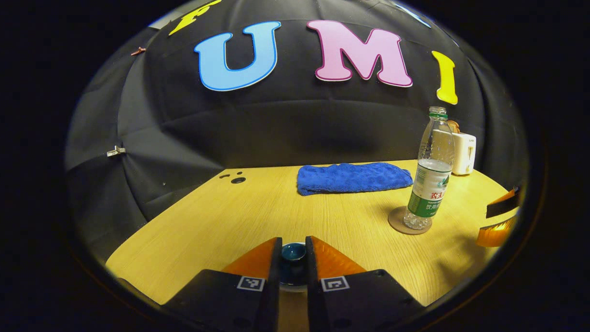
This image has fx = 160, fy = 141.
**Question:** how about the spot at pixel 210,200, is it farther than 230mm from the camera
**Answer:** Yes.

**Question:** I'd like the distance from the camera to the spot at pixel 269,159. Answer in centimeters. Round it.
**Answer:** Seen from the camera, the spot at pixel 269,159 lies at a depth of 57cm.

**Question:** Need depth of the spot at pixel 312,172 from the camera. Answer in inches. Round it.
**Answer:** The spot at pixel 312,172 sits 18in from the camera.

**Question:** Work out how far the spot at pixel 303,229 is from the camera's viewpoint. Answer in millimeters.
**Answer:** In camera coordinates, the spot at pixel 303,229 has a depth of 256mm.

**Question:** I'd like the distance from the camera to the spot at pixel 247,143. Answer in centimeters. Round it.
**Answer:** The camera is separated from the spot at pixel 247,143 by 54cm.

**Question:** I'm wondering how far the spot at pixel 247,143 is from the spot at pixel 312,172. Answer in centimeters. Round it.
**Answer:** Measured in 3D, the distance from the spot at pixel 312,172 to the spot at pixel 247,143 is 27cm.

